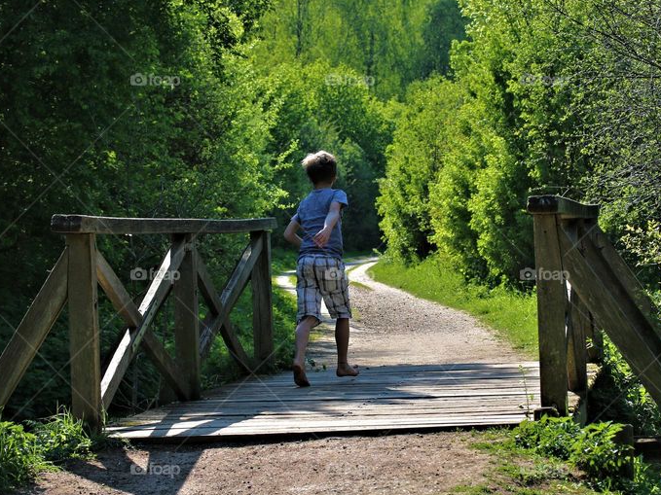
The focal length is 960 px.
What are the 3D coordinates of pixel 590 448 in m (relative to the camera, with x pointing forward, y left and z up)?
(4.79, -1.29, -1.00)

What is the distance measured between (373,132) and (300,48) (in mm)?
7677

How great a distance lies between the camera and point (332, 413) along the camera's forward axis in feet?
20.4

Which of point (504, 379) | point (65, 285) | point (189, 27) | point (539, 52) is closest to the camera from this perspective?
point (65, 285)

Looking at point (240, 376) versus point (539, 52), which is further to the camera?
point (539, 52)

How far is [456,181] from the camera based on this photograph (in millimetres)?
26419

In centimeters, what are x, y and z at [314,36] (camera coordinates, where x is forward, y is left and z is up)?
(6706, 109, 1474)

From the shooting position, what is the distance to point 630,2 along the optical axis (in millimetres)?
11153

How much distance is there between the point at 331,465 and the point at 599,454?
1.34 metres

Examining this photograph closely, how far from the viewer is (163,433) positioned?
5.67 m

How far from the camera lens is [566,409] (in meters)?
5.39

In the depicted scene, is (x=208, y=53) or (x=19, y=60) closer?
(x=19, y=60)

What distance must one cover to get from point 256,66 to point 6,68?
42.6 m

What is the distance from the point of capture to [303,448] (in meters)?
5.32

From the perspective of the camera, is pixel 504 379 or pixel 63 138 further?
pixel 63 138

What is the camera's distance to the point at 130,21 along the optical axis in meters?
12.8

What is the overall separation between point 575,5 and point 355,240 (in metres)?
47.3

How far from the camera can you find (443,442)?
5.24 meters

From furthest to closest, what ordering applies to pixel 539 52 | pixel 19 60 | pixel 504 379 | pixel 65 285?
1. pixel 539 52
2. pixel 19 60
3. pixel 504 379
4. pixel 65 285

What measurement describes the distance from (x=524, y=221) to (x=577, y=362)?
47.0ft

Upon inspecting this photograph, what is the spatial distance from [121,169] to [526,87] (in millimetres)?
9662

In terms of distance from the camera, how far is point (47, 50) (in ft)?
39.0

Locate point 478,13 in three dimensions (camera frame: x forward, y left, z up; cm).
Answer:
(2407, -371, 588)
